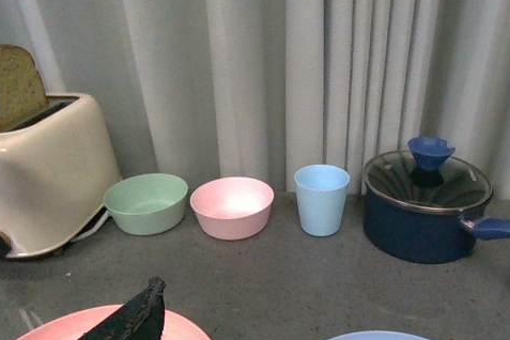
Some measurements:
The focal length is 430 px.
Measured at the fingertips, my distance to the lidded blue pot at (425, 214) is 43.6 centimeters.
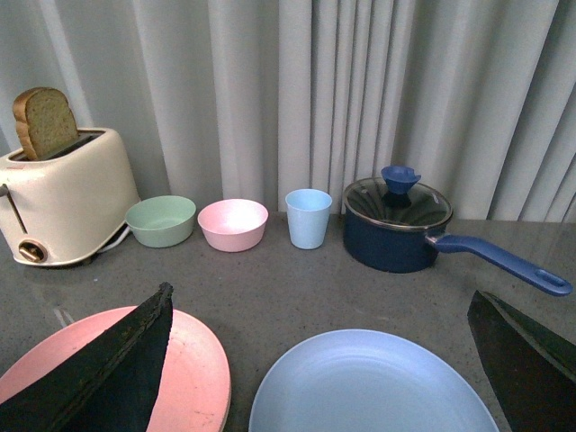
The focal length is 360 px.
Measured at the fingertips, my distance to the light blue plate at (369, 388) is 32.3 centimeters.
